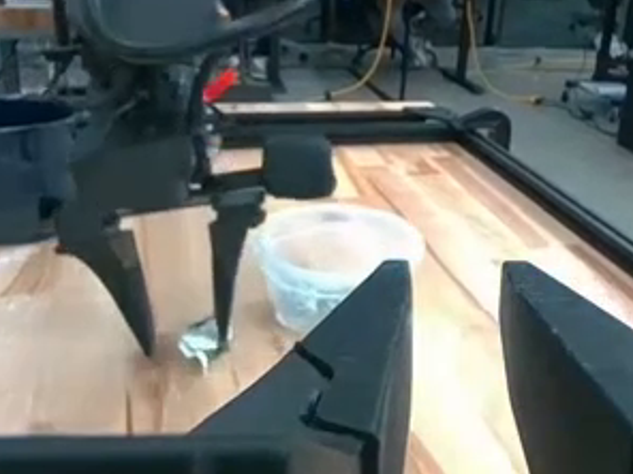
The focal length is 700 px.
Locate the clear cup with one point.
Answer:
(330, 263)

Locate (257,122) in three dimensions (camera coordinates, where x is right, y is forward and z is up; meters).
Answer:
(-0.063, 0.777, 0.127)

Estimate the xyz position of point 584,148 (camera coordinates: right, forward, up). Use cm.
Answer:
(130.7, 326.1, 43.0)

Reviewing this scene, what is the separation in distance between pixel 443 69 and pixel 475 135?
3.520m

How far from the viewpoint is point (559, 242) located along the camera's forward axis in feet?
1.859

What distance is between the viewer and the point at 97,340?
0.430 metres

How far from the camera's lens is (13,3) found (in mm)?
1523

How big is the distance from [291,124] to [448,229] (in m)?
0.273

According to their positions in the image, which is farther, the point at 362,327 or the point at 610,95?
the point at 610,95

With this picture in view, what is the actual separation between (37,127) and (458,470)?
1.193ft

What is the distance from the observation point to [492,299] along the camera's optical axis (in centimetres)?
47.8

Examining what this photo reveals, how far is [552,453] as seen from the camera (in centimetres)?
8.1

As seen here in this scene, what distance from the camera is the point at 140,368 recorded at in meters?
0.408

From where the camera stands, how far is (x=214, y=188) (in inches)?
14.63

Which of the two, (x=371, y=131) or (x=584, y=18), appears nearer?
(x=371, y=131)

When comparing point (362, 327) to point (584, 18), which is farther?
point (584, 18)

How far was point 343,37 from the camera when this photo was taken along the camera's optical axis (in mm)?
3763

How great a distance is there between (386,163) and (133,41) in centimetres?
45.0
